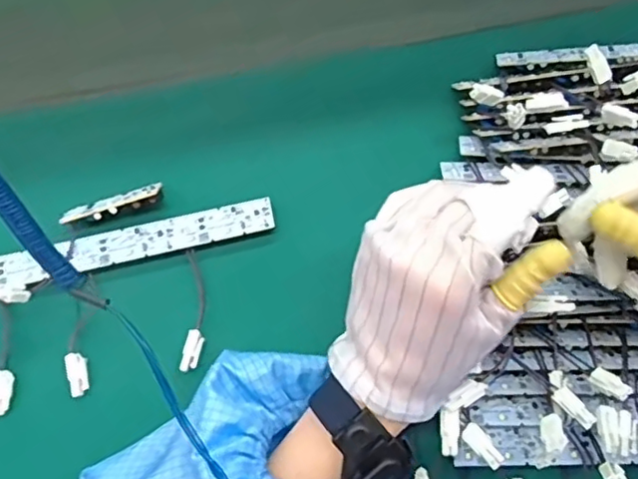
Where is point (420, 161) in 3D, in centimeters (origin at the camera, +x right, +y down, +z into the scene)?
(8.4, -6.5, 49.6)

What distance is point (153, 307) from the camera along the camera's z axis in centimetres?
44.0

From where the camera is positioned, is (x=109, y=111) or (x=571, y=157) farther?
(x=109, y=111)

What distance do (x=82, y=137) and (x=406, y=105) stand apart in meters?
0.264

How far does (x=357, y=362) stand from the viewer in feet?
1.057

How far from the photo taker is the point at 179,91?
52.8 cm

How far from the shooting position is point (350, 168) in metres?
0.523

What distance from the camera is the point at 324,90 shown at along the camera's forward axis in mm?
508

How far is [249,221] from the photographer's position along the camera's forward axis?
0.422m

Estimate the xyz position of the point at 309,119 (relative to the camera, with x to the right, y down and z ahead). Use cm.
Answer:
(-0.6, -10.2, 52.1)

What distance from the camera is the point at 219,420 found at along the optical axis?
1.047 ft

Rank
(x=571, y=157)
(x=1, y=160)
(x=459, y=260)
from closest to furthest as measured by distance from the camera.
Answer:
(x=459, y=260) < (x=571, y=157) < (x=1, y=160)

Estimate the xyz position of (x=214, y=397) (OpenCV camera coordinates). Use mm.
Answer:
(-52, 81, 325)

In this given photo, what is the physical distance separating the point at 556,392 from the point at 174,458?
0.700 feet

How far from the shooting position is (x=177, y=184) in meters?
0.545

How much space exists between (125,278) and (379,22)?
0.570 metres

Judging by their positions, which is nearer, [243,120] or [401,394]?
[401,394]

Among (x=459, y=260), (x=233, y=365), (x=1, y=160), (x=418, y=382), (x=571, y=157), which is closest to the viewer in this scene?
(x=459, y=260)

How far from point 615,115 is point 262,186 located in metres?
0.297

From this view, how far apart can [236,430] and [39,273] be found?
0.182 meters

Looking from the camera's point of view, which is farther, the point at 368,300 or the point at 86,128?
the point at 86,128

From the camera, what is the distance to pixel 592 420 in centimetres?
33.0

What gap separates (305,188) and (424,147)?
11.2 cm
